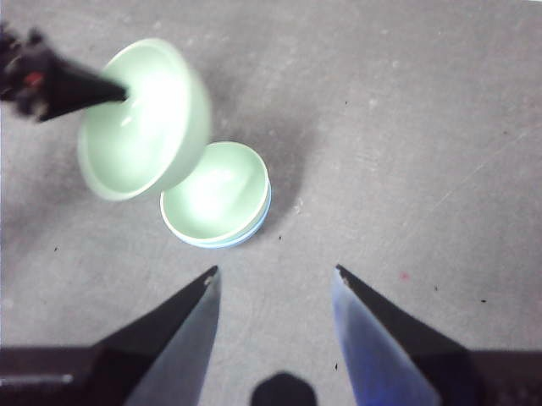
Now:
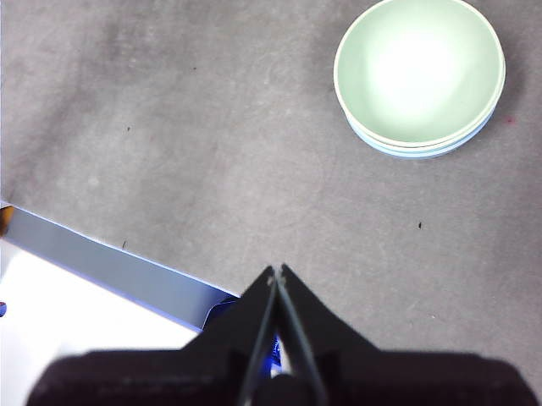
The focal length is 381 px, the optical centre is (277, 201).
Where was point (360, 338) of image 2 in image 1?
on the gripper
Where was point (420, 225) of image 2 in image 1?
[336, 366]
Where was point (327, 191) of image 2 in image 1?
[255, 328]
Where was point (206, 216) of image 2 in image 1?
hidden
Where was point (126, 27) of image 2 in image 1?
[66, 146]
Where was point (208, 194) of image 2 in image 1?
hidden
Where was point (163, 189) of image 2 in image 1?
[87, 317]
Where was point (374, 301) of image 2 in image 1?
out of view
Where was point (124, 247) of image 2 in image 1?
hidden
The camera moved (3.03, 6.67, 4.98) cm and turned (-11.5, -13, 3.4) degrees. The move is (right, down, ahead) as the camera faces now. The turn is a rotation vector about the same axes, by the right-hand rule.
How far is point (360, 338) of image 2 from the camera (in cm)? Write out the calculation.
In image 1: it moves with the camera, so can't triangulate
Estimated depth ≈ 8.5 cm
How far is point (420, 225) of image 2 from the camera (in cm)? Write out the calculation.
In image 1: (336, 366)
Lens distortion: small
With the camera's turn undone = (336, 366) rotated by (11.5, 13, -3.4) degrees = (430, 282)
Parallax in y = 282 − 225 = 57 px
Pixels from centre = 282 − 201 = 81 px
Depth = (focal length × move down − pixels from centre × move ahead) ÷ parallax = (381 × 6.67 − 81 × 4.98) ÷ 57 = (2541.27 − 403.38) ÷ 57 = 2137.89 ÷ 57 = 37.5 cm
